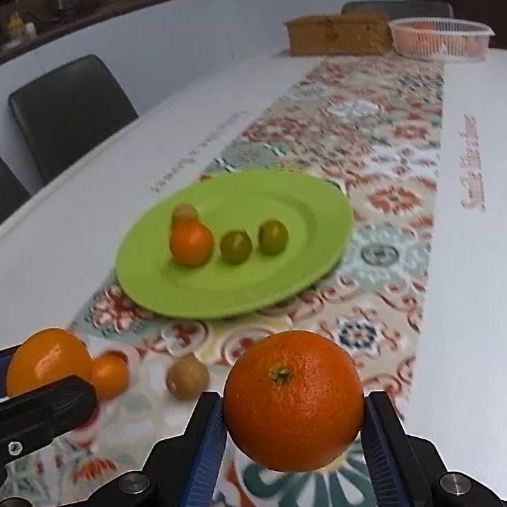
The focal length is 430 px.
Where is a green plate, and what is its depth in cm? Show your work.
Position in the image: (315, 212)
Endpoints: (116, 276), (351, 209)
Span in the image = √((351 - 116)² + (276 - 209)²) = 244 px
Physical span ≈ 21.8 cm
Depth = focal length · physical span / span in the image = 430 · 21.8 / 244 = 38.4 cm
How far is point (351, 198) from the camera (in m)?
0.432
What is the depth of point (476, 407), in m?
0.239
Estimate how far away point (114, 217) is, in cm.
48.2
